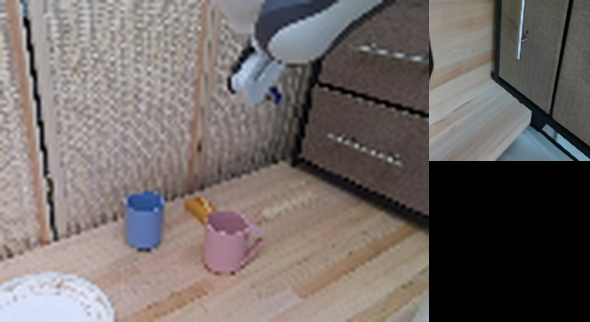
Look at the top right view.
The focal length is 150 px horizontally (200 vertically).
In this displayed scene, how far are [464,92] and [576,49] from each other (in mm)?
332

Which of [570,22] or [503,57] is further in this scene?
[503,57]

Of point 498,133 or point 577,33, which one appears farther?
point 498,133

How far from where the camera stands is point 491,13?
0.489m

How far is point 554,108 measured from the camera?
0.438m

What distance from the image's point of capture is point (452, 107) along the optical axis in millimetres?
466

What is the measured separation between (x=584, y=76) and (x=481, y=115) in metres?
0.358

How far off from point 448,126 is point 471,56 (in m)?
0.173

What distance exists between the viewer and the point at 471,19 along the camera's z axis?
0.440m

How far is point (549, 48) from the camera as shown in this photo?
0.412 metres

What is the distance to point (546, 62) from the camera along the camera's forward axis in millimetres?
424

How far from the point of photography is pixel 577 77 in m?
0.382

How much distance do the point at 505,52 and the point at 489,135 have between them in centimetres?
28.4

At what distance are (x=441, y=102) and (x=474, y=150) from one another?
0.228m

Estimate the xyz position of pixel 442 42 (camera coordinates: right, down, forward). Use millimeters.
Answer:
(-170, -71, 394)

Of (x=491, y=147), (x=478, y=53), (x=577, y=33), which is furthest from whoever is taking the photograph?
(x=491, y=147)

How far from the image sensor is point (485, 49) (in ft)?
1.656

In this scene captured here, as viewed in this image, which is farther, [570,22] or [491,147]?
[491,147]

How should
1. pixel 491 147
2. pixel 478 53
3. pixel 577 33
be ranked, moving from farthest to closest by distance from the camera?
pixel 491 147, pixel 478 53, pixel 577 33

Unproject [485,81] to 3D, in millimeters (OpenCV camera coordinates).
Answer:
(-86, 3, 540)

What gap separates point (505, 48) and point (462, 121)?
225mm

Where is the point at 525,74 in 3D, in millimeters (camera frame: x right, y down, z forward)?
(47, -12, 472)

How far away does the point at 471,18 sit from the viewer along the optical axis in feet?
1.441
